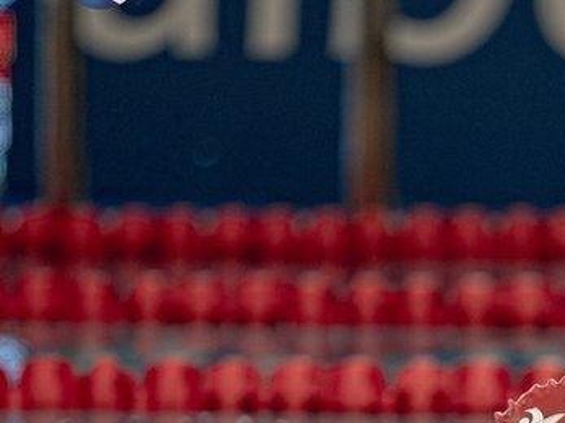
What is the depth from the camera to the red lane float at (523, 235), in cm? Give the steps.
Opposite edges: (521, 207), (520, 263)
True size across the line of sight ≈ 26.3 cm
Size in pixels = √((521 - 520)² + (263 - 207)²) = 56 px
Focal length ≈ 5960 px
Depth = focal length × true size / size in pixels = 5960 × 26.3 / 56 = 2799.1 cm
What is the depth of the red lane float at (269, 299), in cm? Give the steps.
Opposite edges: (236, 299), (295, 299)
True size across the line of sight ≈ 24.0 cm
Size in pixels = 295 - 236 = 59 px
Depth = focal length × true size / size in pixels = 5960 × 24.0 / 59 = 2424.4 cm
